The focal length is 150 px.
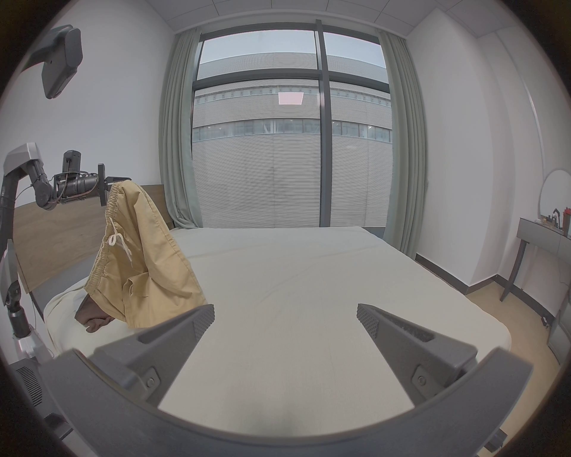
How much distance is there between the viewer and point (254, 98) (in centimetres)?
126.4

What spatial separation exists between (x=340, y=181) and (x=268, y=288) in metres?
1.242

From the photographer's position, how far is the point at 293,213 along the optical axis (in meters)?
1.592

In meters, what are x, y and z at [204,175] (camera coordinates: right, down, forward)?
(-0.831, -0.562, 1.442)

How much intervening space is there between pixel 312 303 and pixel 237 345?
27.6 centimetres

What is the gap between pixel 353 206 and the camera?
1.473 m

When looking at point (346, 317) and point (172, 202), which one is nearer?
point (346, 317)

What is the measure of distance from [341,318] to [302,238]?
0.748 m

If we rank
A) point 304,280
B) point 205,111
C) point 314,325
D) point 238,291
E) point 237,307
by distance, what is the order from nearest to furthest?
point 314,325
point 237,307
point 238,291
point 304,280
point 205,111

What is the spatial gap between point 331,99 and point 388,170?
0.931 meters

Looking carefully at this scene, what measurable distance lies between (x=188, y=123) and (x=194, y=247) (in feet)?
4.028

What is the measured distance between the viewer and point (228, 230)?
138.1cm

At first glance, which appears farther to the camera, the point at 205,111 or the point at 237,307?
the point at 205,111

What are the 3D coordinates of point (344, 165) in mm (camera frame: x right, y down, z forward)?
(579, -622, 1377)

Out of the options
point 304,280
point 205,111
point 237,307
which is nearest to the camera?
point 237,307

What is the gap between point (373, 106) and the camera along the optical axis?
121.0 cm

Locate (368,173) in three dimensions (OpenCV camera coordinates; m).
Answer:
(0.847, -0.565, 1.388)

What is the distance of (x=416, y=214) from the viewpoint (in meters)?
1.295

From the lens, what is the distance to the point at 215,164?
1423mm

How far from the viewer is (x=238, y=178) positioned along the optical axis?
4.842 ft

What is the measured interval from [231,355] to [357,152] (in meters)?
1.714

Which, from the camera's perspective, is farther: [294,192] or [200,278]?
[294,192]

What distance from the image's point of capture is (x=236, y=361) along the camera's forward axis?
29.4 centimetres
